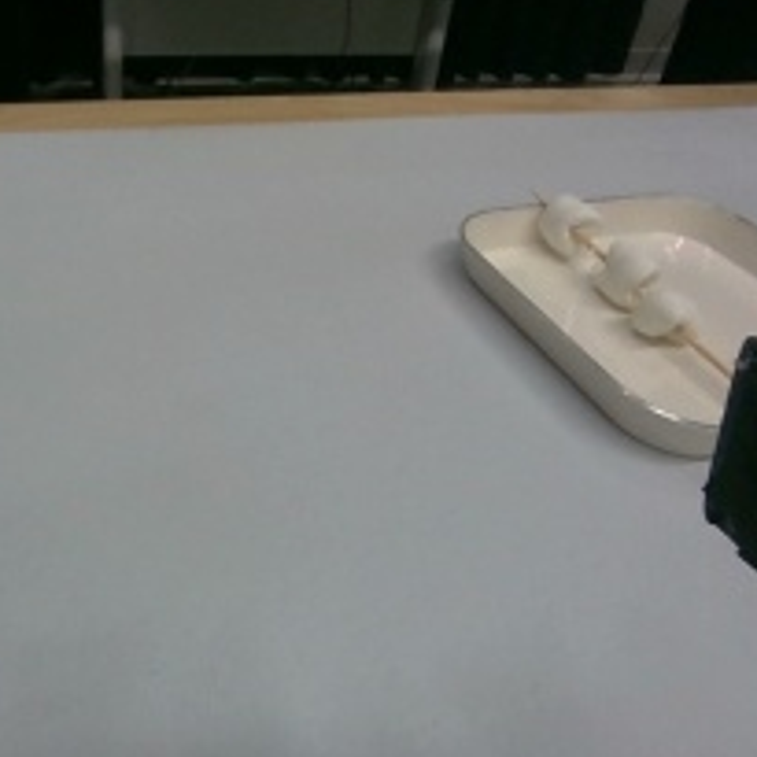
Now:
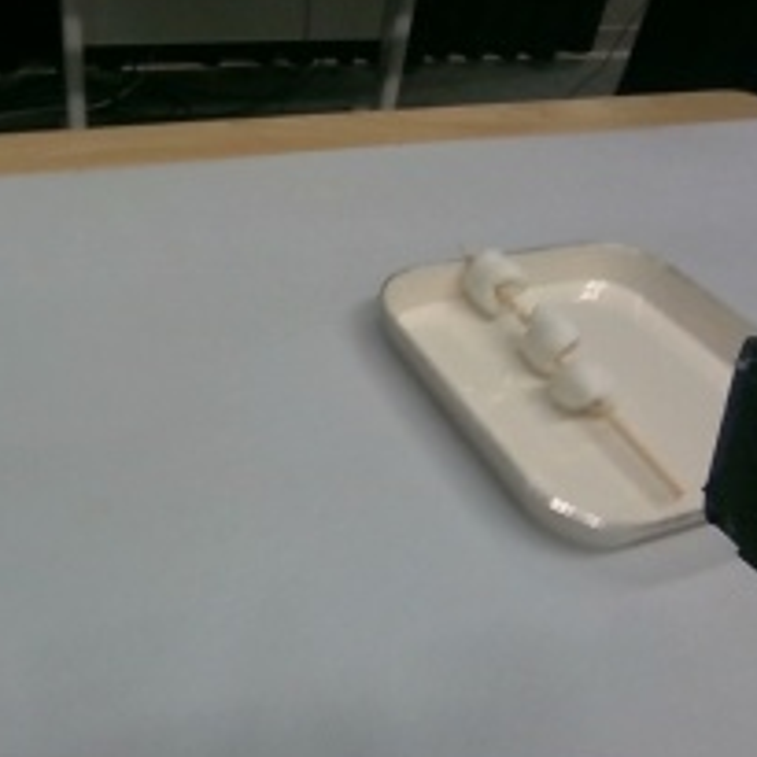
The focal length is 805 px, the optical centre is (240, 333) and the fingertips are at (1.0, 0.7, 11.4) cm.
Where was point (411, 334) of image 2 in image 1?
[494, 267]
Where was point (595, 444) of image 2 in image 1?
[678, 368]
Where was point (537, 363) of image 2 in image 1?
[615, 297]
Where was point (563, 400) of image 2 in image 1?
[643, 329]
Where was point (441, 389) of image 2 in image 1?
[529, 311]
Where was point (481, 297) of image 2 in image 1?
[556, 240]
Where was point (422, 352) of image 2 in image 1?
[507, 283]
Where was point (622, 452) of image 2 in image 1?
[706, 374]
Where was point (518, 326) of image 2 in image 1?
[596, 263]
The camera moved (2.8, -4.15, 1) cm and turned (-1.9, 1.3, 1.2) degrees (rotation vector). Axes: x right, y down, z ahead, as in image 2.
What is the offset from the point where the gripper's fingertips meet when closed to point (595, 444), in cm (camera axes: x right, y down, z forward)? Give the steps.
In image 1: (678, 368)
Lens distortion: small
Without the rotation = (678, 368) rotated by (1.9, -1.3, -1.2) degrees = (655, 332)
Disparity in y = 332 - 444 = -112 px
Pixels from centre = 332 - 333 = -1 px
Depth = (focal length * move down - pixels from centre * move ahead) / disparity = (805 * (-4.15) - (-1) * 1) / (-112) = (-3340.75 - (-1)) / (-112) = -3339.75 / (-112) = 29.8 cm
Right of the camera = (x - centre x) * depth / focal length = (595 - 240) * 29.8 / 805 = 13.1 cm
Down from the camera = (y - centre y) * depth / focal length = (444 - 333) * 29.8 / 805 = 4.1 cm
From the fingertips = (right, down, depth) - fingertips = (13.1, 4.1, 29.8) - (1.0, 0.7, 11.4) = (12.1, 3.4, 18.4) cm
If I closed now, would that point be between the fingertips? no
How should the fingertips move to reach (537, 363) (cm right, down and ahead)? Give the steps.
In image 1: (615, 297)
Lens distortion: small
Without the rotation = (615, 297) rotated by (1.9, -1.3, -1.2) degrees = (593, 263)
Disparity in y = 263 - 363 = -100 px
Pixels from centre = 263 - 333 = -70 px
Depth = (focal length * move down - pixels from centre * move ahead) / disparity = (805 * (-4.15) - (-70) * 1) / (-100) = (-3340.75 - (-70)) / (-100) = -3270.75 / (-100) = 32.7 cm
Right of the camera = (x - centre x) * depth / focal length = (537 - 240) * 32.7 / 805 = 12.1 cm
Down from the camera = (y - centre y) * depth / focal length = (363 - 333) * 32.7 / 805 = 1.2 cm
From the fingertips = (right, down, depth) - fingertips = (12.1, 1.2, 32.7) - (1.0, 0.7, 11.4) = (11.1, 0.5, 21.3) cm
If I closed now, would that point be between the fingertips? no
